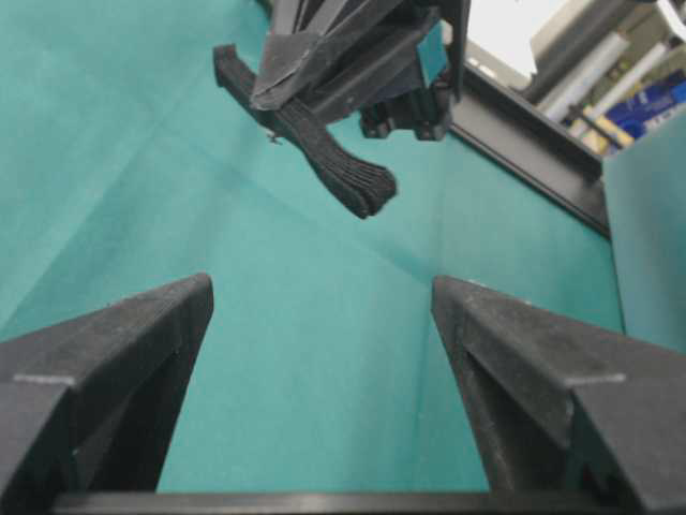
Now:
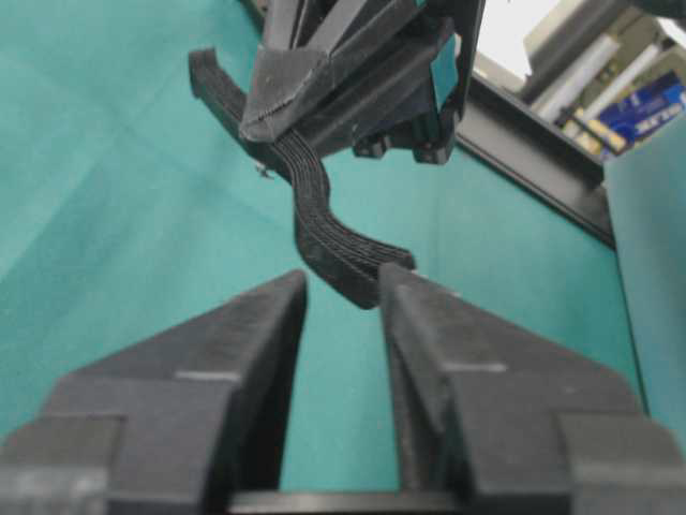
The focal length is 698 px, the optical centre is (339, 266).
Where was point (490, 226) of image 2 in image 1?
[492, 217]
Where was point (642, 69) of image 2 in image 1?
[651, 67]
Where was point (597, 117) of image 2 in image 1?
[605, 115]
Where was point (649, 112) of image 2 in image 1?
[656, 110]
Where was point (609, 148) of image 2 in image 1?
[616, 146]
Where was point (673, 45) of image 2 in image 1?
[681, 44]
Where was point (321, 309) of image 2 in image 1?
[334, 287]
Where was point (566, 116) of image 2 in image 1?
[575, 114]
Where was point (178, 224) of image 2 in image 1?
[208, 209]
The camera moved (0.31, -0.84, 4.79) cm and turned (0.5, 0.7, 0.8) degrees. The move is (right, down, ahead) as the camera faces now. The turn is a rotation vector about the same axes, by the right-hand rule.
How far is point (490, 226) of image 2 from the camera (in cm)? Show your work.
Match in image 1: (492, 217)
Lens distortion: small
With the camera's turn undone = (492, 217) rotated by (-0.5, -0.7, -0.8) degrees = (482, 221)
Disparity in x = 482 - 490 = -8 px, too small to triangulate
Depth by eye ≈ 63.2 cm
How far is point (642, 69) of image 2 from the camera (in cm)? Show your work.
Match in image 1: (651, 67)
Lens distortion: small
With the camera's turn undone = (651, 67) rotated by (-0.5, -0.7, -0.8) degrees = (637, 70)
Disparity in x = 637 - 642 = -5 px, too small to triangulate
Depth by eye ≈ 240.1 cm
